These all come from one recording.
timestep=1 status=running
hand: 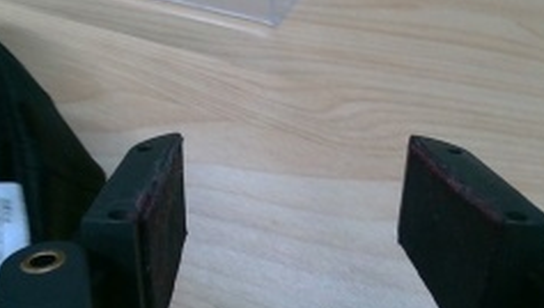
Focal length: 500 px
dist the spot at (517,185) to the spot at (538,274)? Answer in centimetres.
about 11 centimetres
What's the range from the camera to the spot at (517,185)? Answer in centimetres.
about 17 centimetres
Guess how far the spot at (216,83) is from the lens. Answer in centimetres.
about 21 centimetres
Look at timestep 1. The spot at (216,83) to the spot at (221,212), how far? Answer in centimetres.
about 6 centimetres
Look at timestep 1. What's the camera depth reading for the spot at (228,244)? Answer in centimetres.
about 17 centimetres
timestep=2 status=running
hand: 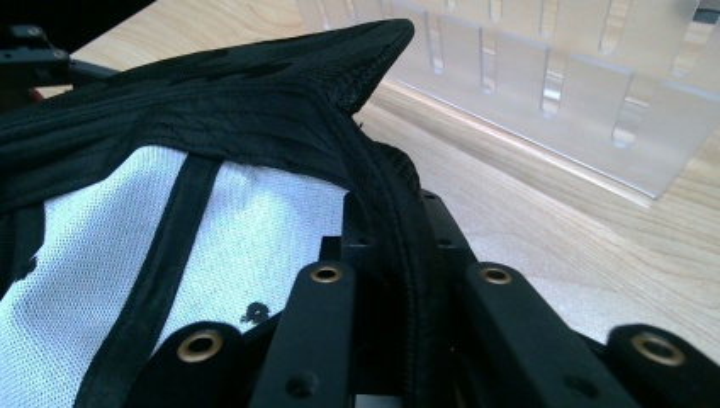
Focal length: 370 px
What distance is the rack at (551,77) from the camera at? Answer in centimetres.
about 19 centimetres
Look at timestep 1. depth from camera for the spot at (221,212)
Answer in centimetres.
about 17 centimetres
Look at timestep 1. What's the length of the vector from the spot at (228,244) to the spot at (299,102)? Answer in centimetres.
about 7 centimetres
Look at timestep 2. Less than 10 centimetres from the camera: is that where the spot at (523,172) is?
nope
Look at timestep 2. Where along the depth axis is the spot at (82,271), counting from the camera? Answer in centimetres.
about 19 centimetres
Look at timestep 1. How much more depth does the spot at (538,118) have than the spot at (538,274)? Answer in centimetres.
about 12 centimetres
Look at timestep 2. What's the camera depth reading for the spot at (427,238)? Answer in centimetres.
about 8 centimetres
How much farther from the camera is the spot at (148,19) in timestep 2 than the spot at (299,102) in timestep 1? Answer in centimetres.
24 centimetres
